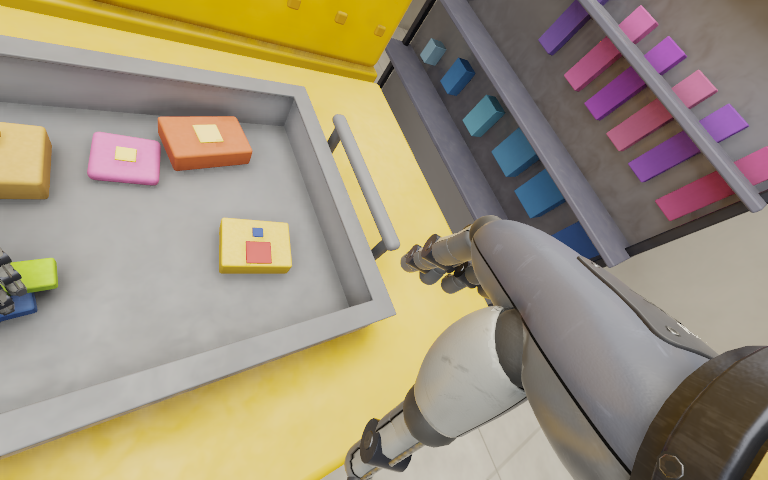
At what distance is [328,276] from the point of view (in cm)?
56.1

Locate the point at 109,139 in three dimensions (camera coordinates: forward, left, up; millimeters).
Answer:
(463, 393, 144)

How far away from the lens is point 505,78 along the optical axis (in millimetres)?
1299

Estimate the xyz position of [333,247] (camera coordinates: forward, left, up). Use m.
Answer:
(0.570, 0.089, -0.013)

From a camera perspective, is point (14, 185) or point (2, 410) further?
point (14, 185)

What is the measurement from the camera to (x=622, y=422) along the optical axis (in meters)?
0.06

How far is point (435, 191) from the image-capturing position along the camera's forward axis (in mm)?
1843

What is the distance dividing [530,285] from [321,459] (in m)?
0.47

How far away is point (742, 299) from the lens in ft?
5.17

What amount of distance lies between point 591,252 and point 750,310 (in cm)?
111.7

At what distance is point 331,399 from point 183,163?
42.5cm

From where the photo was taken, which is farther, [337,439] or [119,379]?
[337,439]

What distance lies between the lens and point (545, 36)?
1.25 metres

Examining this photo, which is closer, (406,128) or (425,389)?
(425,389)

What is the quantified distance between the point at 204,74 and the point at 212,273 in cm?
32.1

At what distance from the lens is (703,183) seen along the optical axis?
0.96 meters

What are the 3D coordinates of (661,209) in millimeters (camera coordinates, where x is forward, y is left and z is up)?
(1047, -900, 99)

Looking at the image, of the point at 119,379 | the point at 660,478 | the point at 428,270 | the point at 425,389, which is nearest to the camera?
the point at 660,478

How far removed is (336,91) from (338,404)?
0.72m

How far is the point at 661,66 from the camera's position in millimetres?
1001

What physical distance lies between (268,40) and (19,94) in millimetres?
534

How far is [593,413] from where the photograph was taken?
6.4cm

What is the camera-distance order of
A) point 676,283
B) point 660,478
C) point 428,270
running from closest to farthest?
point 660,478 < point 428,270 < point 676,283
